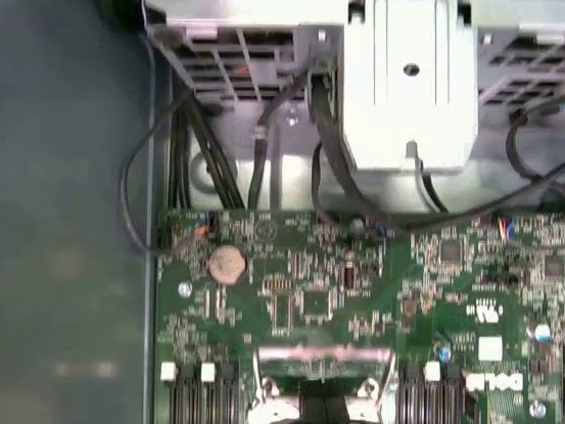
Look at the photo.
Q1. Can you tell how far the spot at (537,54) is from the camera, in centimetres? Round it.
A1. Roughly 17 cm from the viewpoint.

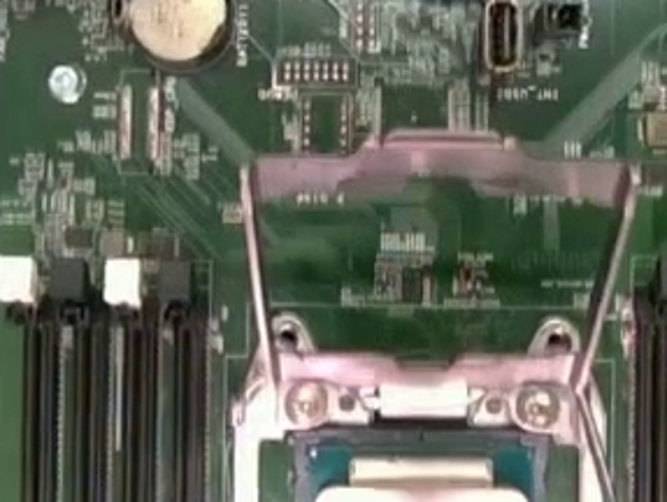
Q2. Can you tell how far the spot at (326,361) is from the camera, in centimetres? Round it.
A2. Roughly 19 cm from the viewpoint.

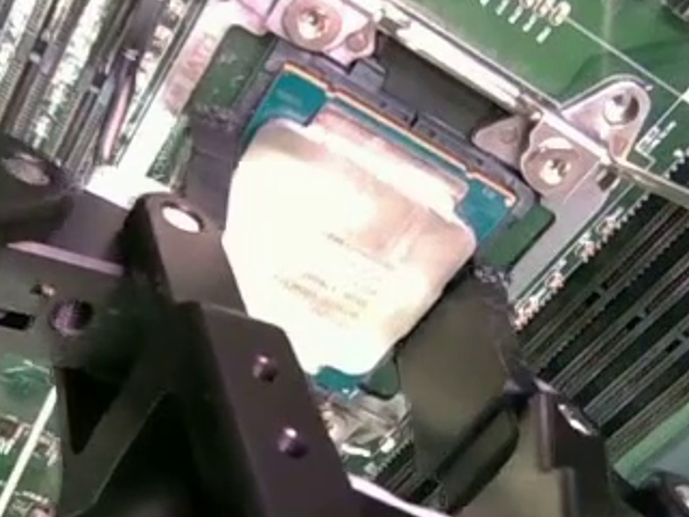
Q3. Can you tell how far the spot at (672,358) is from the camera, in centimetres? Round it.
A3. Roughly 17 cm from the viewpoint.

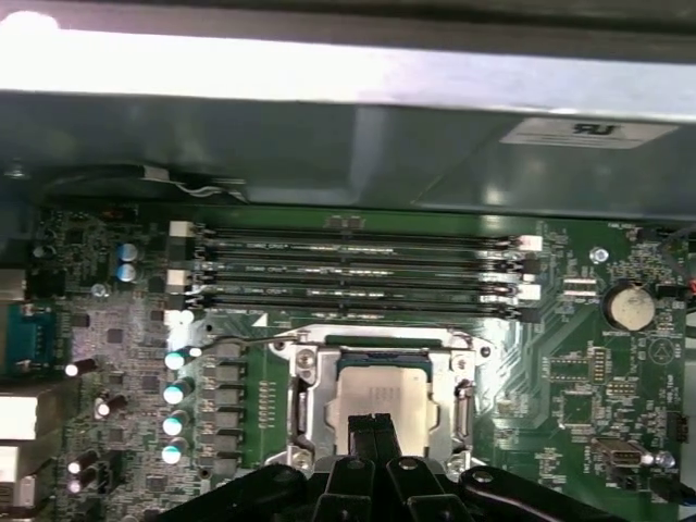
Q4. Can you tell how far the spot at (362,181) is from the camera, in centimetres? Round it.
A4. Roughly 15 cm from the viewpoint.

